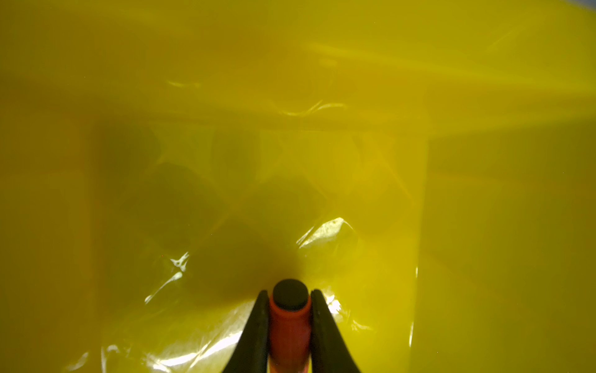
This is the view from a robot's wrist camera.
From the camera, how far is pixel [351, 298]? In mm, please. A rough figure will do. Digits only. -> 118
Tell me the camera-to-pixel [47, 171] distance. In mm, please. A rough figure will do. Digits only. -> 66
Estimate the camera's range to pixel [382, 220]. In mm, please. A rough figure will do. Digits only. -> 111
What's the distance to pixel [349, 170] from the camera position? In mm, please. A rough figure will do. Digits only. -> 102
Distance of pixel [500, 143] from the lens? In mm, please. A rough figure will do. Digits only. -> 79
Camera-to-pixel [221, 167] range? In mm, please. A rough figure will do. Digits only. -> 89
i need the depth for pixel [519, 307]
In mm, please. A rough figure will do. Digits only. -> 81
